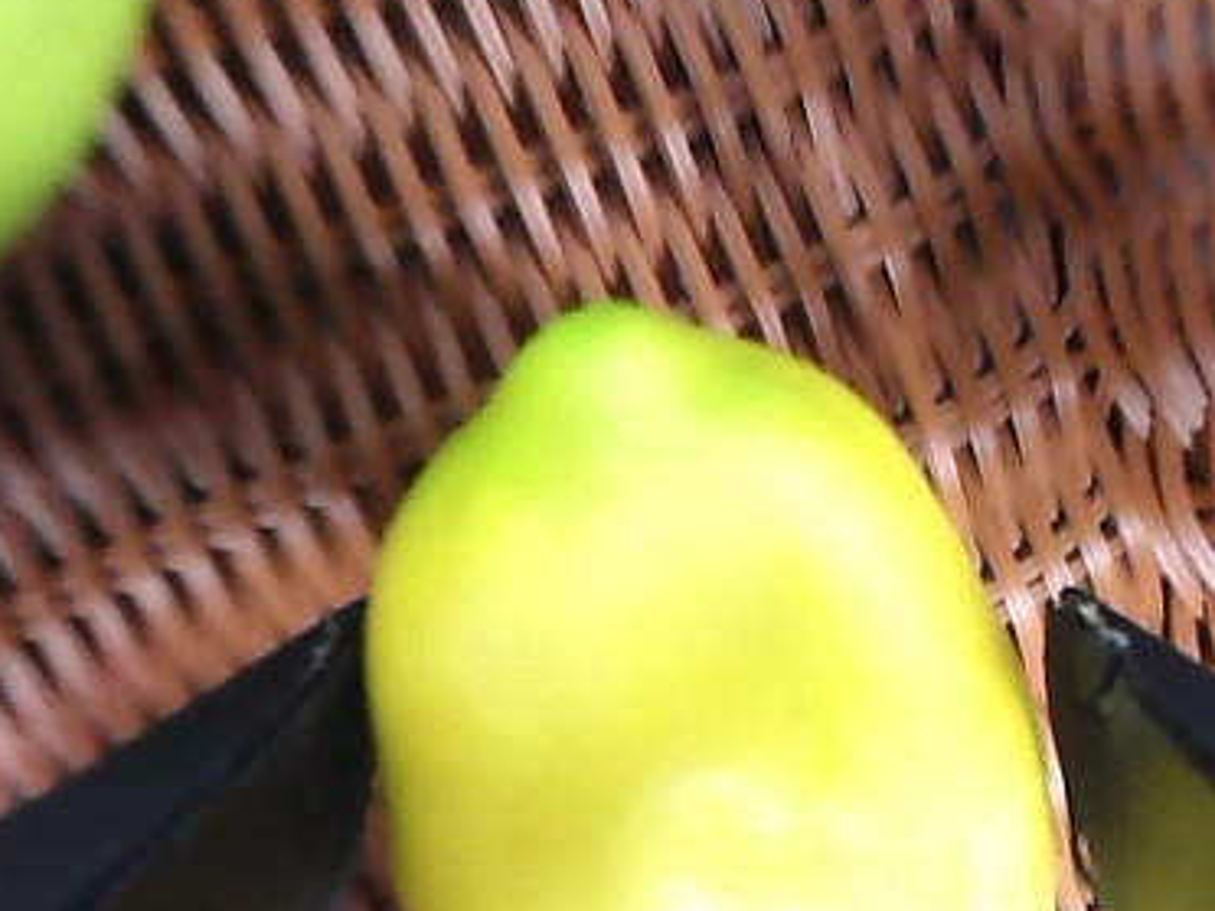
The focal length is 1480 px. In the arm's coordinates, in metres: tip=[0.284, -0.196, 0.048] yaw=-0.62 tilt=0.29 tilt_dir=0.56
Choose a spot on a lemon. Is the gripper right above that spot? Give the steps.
Lemon: at (697, 739)
Spot straight below the gripper: (719, 644)
Offset right in the image ≈ -0.004 m
Offset up in the image ≈ 0.001 m
Image right, in the arm's axes = (cos(yaw), sin(yaw)) = (cos(-0.62), sin(-0.62)) = (0.814, -0.581)
Image up, in the arm's axes = (-sin(yaw), cos(yaw)) = (0.581, 0.814)
Move = offset right · image right + offset up · image up = -0.004 · (0.814, -0.581) + 0.001 · (0.581, 0.814) = (-0.003, 0.003) m
Goal = tip + move = (0.284, -0.196) + (-0.003, 0.003) = (0.281, -0.193) m
Distance to move = √((-0.003)² + 0.003²) = 0.004 m
Lined up (within 0.02 m)? 0.004 < 0.02, so yes
